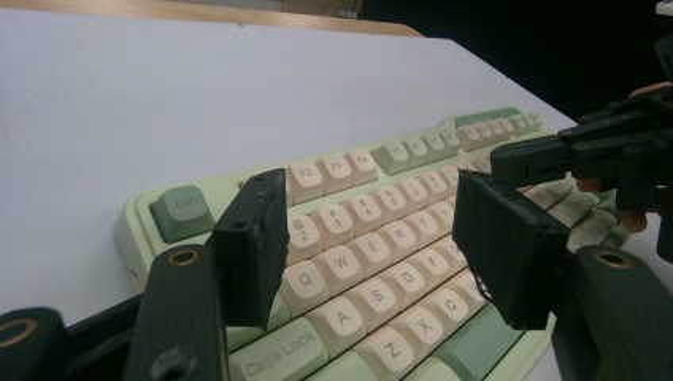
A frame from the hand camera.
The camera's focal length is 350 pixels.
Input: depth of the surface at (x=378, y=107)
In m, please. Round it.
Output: 0.33 meters
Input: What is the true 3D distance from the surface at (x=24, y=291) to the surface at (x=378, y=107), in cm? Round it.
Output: 28 centimeters
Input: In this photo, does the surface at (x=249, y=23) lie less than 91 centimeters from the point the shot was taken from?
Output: yes
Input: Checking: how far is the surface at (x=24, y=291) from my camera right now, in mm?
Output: 126 millimeters
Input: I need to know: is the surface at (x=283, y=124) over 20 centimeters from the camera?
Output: yes
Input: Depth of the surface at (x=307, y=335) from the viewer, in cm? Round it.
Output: 12 centimeters
